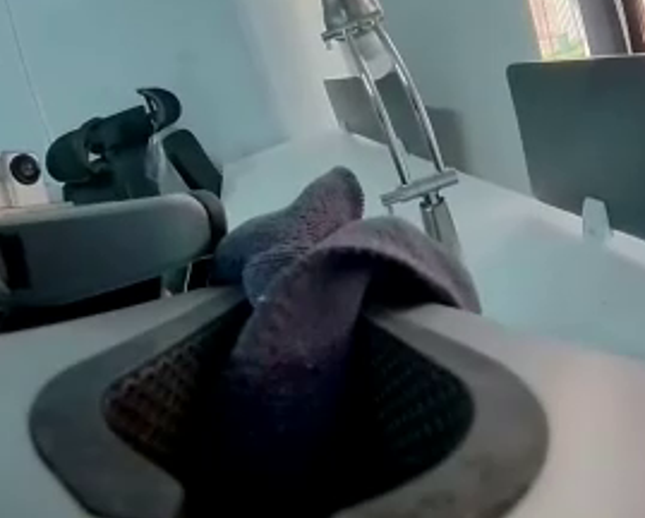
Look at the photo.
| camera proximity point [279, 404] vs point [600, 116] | Point [279, 404]. |
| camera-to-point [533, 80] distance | 426 millimetres. |
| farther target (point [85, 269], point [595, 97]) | Point [595, 97]. |
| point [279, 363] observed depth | 96 millimetres. |
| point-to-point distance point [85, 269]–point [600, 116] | 514 millimetres. |
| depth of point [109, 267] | 113 millimetres. |
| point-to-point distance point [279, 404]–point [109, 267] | 69 millimetres. |
